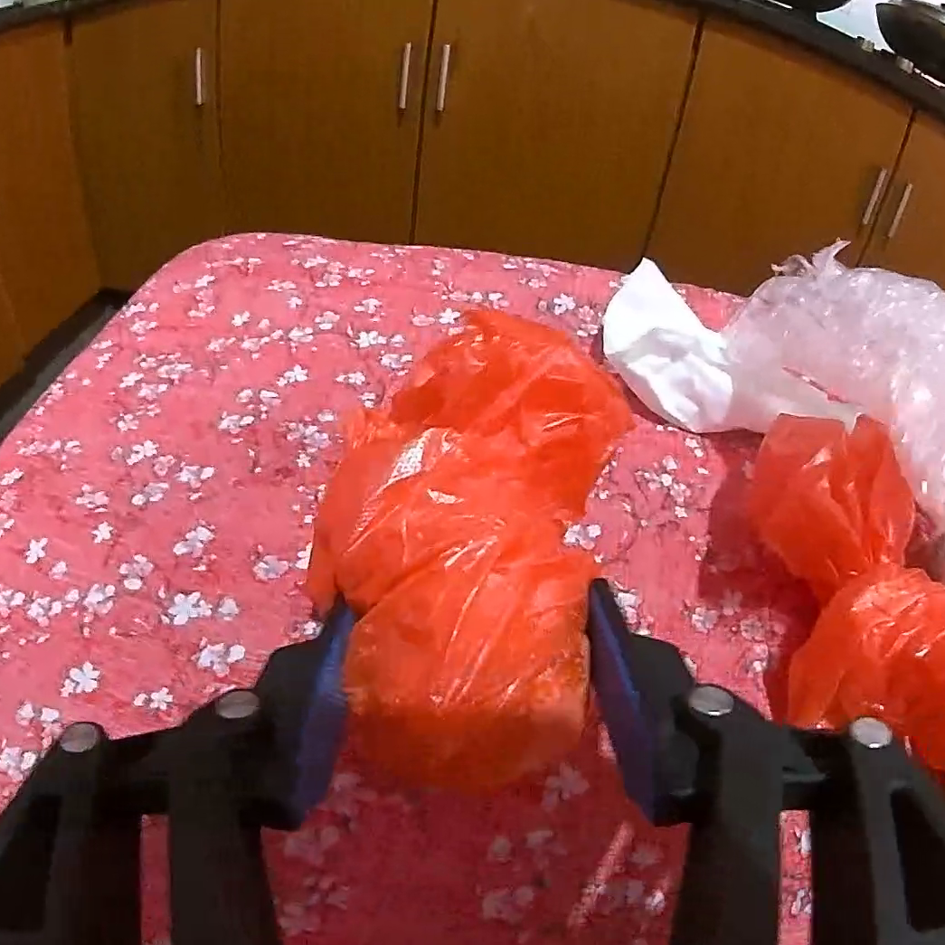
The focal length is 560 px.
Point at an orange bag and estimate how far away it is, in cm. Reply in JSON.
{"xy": [450, 502], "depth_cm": 11.1}
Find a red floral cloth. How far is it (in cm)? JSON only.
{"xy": [114, 576], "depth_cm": 14.1}
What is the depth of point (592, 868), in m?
0.10
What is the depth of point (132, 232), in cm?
93.2
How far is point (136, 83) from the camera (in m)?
0.71
